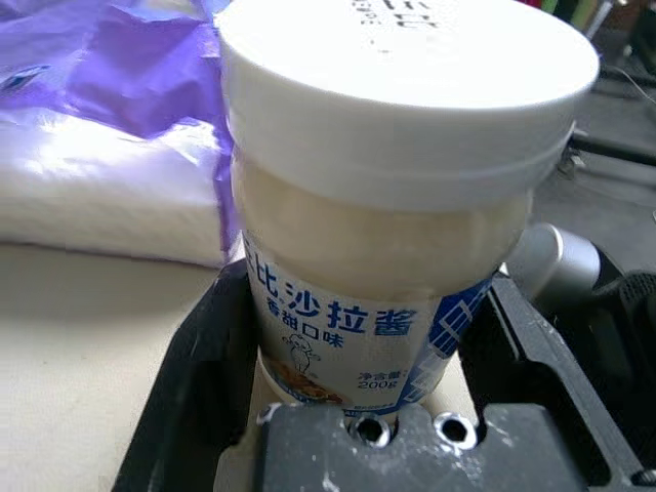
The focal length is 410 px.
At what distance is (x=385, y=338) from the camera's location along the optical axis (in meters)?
0.068

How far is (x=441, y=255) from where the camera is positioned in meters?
0.058

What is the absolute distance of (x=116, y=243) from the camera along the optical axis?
5.16 inches

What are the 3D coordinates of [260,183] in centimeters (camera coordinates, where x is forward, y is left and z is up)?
(6.0, 1.0, 1.0)

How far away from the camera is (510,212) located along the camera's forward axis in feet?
0.195

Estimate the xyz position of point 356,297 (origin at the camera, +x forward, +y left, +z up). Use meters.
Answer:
(0.062, -0.005, -0.008)

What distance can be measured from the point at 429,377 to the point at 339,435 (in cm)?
3.4

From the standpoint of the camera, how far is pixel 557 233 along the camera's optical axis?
27.4 centimetres

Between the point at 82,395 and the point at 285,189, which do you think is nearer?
the point at 285,189

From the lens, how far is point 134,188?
0.119 metres

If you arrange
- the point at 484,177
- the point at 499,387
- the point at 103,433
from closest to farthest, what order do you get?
the point at 484,177
the point at 499,387
the point at 103,433

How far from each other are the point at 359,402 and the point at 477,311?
31 mm

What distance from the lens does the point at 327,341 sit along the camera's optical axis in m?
0.071

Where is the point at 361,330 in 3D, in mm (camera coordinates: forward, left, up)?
(67, -6, -14)

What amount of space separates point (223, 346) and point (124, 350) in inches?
2.65

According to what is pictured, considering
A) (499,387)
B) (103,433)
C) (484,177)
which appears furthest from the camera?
(103,433)

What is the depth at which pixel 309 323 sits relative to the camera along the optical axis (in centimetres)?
6.9

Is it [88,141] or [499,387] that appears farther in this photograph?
[88,141]

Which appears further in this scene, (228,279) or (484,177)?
(228,279)

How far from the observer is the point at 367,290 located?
0.061 m

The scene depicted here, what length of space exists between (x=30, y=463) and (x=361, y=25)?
0.123m

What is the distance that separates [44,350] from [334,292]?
0.104 m

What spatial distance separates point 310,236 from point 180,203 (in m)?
0.075
